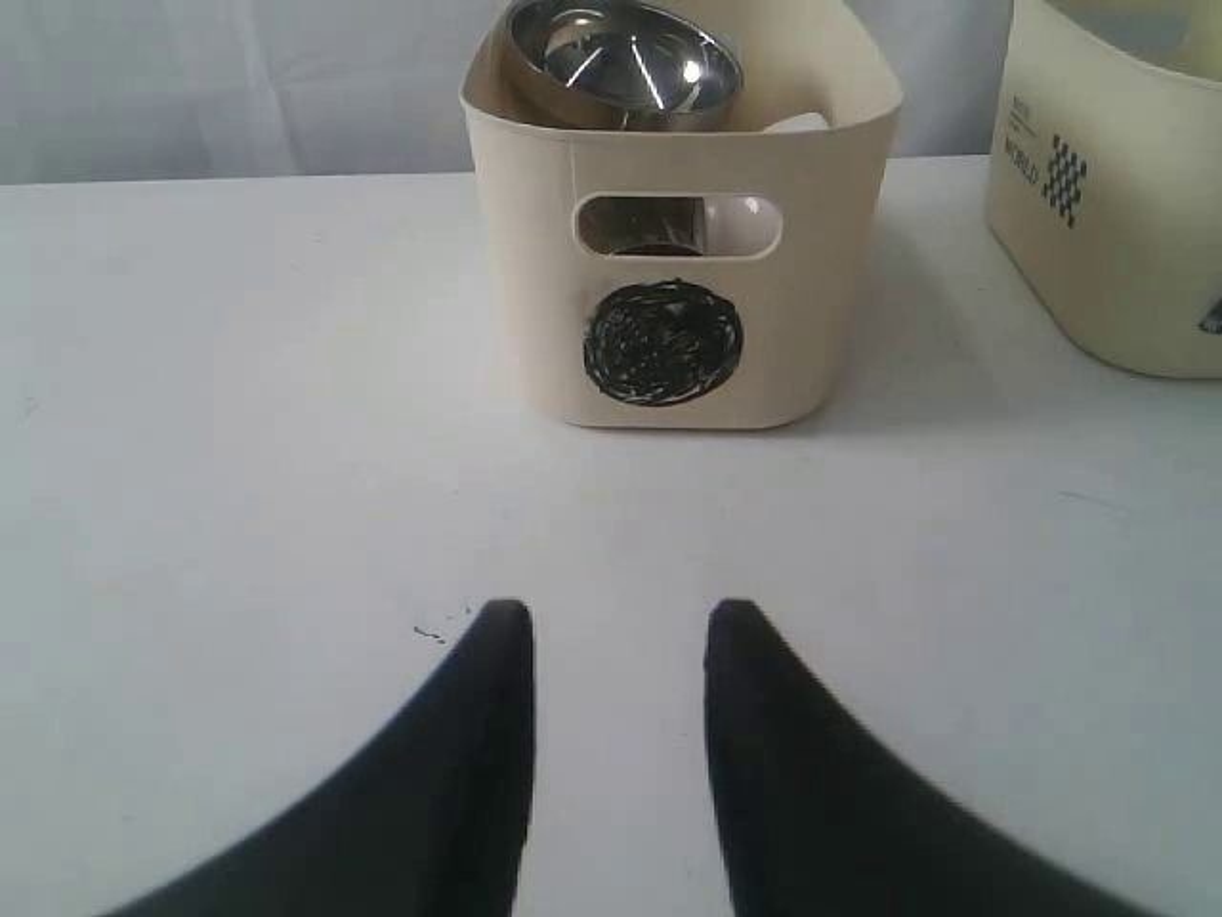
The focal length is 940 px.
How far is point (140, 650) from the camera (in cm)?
32.6
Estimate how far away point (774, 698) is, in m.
0.09
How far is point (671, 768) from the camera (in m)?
0.29
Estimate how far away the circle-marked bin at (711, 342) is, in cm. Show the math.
Real size ≈ 15.3 cm
Edge pixels: (485, 213), (871, 213)
Apparent size = 871 − 485 = 386 px
Depth = focal length × real size / apparent size = 940 × 15.3 / 386 = 37.3 cm
